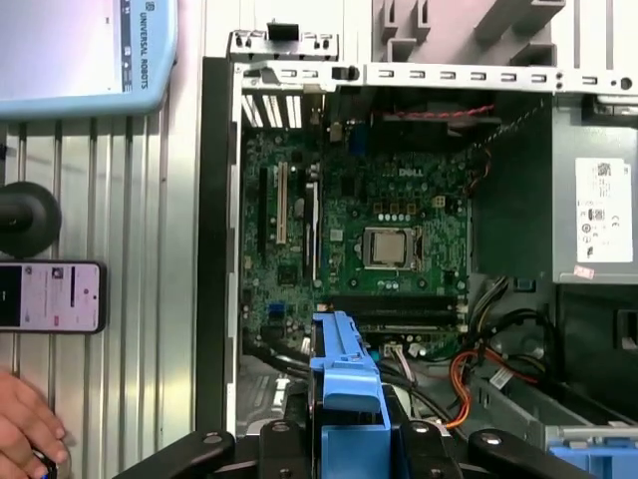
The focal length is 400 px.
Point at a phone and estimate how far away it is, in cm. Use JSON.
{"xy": [47, 296], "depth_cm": 42.1}
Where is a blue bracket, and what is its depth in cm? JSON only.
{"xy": [355, 449], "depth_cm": 11.7}
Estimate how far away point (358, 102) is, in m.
0.32
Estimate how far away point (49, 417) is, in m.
0.42
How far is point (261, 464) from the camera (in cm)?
9.1
